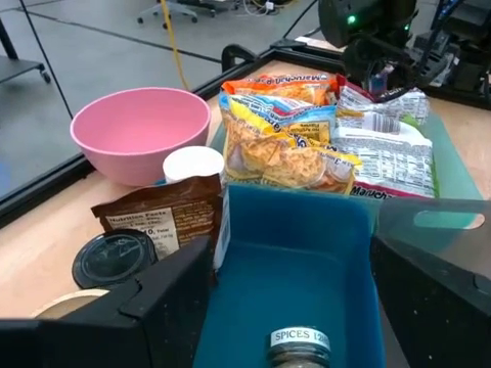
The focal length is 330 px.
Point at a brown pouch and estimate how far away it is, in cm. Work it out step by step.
Location: (172, 211)
Opposite edges: (103, 227), (221, 215)
Apparent span = √((221 - 103)² + (227 - 215)²) = 119 px
Physical span ≈ 7.5 cm
Depth = focal length · physical span / apparent span = 330 · 7.5 / 119 = 20.8 cm
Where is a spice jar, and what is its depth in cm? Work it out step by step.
Location: (300, 346)
Opposite edges: (268, 347), (329, 347)
Apparent span = 329 - 268 = 61 px
Physical span ≈ 3.9 cm
Depth = focal length · physical span / apparent span = 330 · 3.9 / 61 = 21.1 cm
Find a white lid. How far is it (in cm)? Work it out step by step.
Location: (192, 162)
Opposite edges: (163, 167), (222, 156)
Apparent span = √((222 - 163)² + (167 - 156)²) = 60 px
Physical span ≈ 4.4 cm
Depth = focal length · physical span / apparent span = 330 · 4.4 / 60 = 24.2 cm
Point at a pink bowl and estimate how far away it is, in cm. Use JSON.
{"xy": [143, 122], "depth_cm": 42.9}
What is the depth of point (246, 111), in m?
0.29
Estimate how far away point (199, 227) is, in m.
0.23
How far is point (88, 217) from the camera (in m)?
0.35
